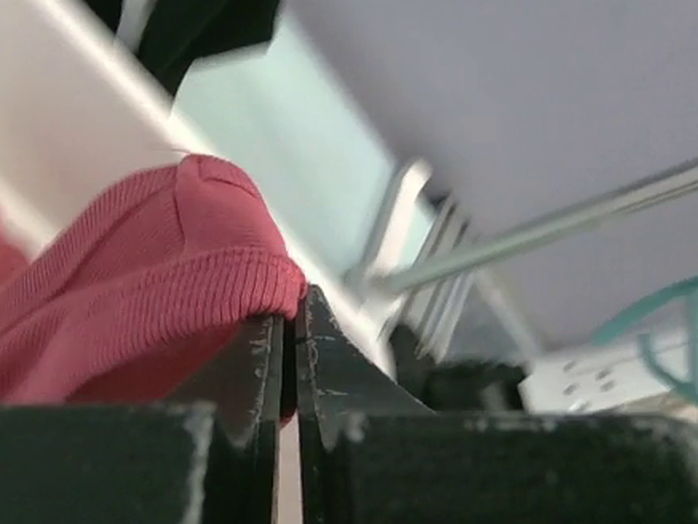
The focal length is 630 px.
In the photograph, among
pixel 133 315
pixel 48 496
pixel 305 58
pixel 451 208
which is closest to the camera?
pixel 48 496

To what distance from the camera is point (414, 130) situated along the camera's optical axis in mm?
768

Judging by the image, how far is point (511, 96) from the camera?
2.280 ft

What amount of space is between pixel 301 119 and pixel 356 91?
0.462 feet

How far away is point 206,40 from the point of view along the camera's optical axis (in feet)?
1.343

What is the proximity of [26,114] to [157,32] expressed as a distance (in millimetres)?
112

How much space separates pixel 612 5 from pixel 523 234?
10.32 inches

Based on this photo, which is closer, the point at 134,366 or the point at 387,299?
the point at 134,366

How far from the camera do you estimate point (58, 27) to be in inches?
11.21

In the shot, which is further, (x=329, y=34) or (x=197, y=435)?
(x=329, y=34)

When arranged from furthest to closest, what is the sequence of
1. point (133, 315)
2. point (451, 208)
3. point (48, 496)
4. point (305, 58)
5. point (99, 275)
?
point (451, 208)
point (305, 58)
point (99, 275)
point (133, 315)
point (48, 496)

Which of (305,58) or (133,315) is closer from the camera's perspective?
(133,315)

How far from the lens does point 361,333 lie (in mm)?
379

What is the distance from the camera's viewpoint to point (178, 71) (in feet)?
1.436

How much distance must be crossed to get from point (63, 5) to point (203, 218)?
0.684 feet

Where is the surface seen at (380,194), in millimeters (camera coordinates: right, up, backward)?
(36, 78, -717)

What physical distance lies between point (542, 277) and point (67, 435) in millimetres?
854

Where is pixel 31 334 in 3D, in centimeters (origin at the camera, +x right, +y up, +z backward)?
(-8.1, -1.9, -15.4)

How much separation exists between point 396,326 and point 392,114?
0.880ft

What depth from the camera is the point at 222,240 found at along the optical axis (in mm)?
137

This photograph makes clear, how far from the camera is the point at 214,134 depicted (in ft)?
1.820

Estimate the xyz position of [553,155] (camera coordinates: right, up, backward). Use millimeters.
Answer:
(232, 122, -725)

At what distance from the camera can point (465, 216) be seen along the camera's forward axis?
2.724 ft
